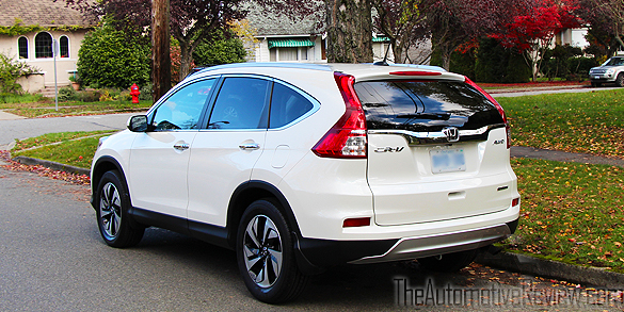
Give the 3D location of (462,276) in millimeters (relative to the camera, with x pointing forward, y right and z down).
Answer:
(5689, 1313, 1052)

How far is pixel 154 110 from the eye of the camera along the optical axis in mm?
6436

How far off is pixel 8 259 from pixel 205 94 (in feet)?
8.30

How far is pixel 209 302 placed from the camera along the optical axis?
498cm

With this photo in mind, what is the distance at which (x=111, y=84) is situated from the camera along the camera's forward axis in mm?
34270

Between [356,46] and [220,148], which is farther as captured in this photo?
[356,46]

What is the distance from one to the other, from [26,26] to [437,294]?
118ft

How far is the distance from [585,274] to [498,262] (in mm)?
805

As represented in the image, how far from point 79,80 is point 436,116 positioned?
34183 mm

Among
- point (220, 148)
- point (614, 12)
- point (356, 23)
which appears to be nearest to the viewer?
point (220, 148)

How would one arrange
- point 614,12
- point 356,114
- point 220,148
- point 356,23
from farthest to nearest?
point 614,12 → point 356,23 → point 220,148 → point 356,114

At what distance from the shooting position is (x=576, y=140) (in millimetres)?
12856

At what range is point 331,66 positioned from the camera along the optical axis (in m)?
4.93

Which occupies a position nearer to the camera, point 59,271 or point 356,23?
point 59,271

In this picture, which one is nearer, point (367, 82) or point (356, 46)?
point (367, 82)

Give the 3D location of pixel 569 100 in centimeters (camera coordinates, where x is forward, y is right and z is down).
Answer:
(1979, 781, -168)

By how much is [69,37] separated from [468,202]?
36.9m

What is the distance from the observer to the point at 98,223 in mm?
7010

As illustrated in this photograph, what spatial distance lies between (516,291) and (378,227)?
161 cm

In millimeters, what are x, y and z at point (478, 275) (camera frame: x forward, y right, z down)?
(5717, 1460, 1048)

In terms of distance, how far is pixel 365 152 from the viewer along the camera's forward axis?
14.2ft

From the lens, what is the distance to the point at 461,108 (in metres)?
4.81

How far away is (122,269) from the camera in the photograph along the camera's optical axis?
5933 mm
